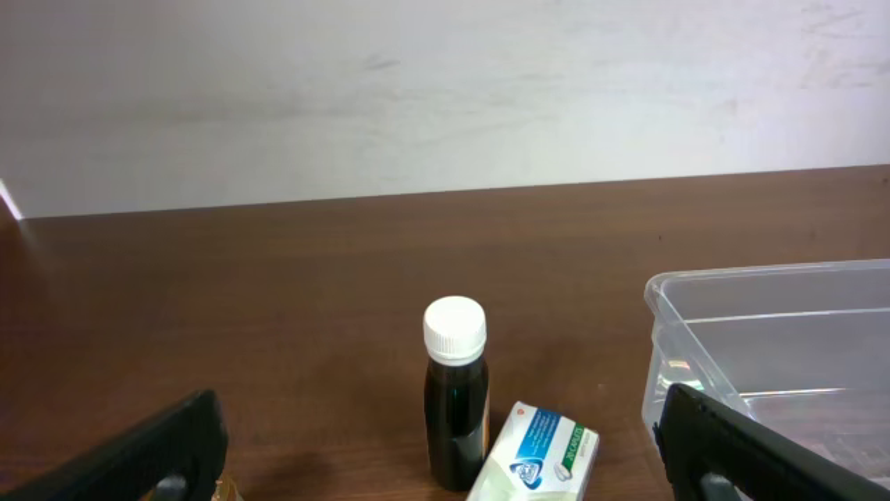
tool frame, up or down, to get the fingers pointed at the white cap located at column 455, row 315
down

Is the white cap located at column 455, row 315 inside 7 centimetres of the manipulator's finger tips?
no

